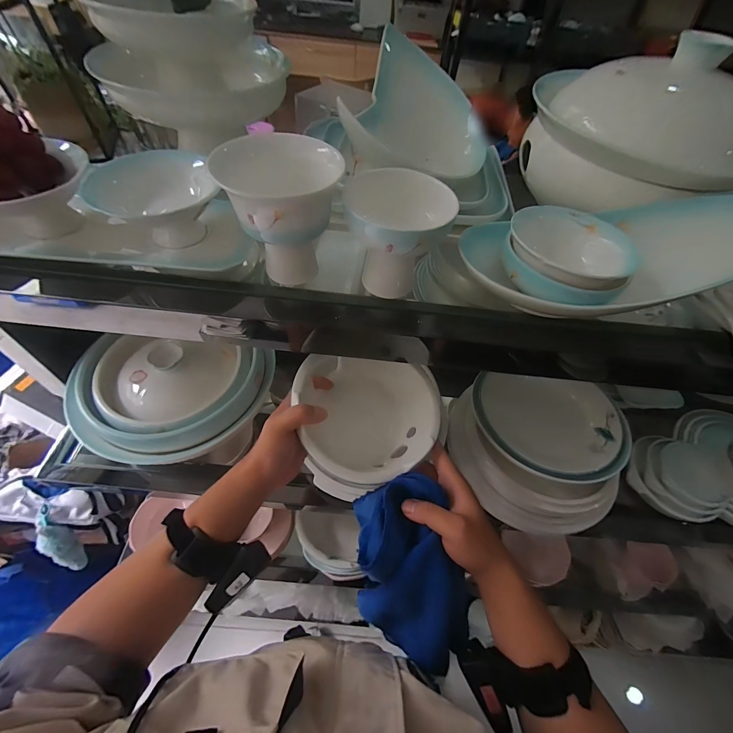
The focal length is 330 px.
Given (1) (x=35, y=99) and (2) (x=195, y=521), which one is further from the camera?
(1) (x=35, y=99)

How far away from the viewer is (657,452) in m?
0.622

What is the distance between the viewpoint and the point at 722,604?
75.9cm

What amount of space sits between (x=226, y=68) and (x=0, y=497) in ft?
3.671

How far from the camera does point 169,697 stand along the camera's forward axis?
0.254 m

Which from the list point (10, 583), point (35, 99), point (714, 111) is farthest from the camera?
point (10, 583)

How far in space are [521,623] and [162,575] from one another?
1.138 feet

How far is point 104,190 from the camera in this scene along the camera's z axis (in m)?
0.337

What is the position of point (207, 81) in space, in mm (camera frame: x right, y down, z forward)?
(-195, -350, 409)

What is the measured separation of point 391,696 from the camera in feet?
0.929

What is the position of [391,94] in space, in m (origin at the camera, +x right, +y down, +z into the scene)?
(0.034, -0.370, 0.456)

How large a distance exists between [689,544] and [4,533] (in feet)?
5.932

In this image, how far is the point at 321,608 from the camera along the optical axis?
3.574ft

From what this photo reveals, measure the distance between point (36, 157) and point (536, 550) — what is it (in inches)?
41.49

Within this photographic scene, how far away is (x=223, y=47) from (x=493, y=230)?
1.236 ft

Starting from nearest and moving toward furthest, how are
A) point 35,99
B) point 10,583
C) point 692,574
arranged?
point 35,99, point 692,574, point 10,583

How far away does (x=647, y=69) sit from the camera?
40.1cm

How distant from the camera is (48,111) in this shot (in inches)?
17.92

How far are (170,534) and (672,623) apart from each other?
132.2 cm

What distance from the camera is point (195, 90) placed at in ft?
1.366

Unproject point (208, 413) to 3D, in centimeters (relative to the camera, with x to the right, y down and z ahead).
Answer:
(-25.4, 7.6, 53.9)

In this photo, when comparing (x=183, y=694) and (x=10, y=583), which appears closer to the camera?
(x=183, y=694)

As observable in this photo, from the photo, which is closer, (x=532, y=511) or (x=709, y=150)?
(x=709, y=150)
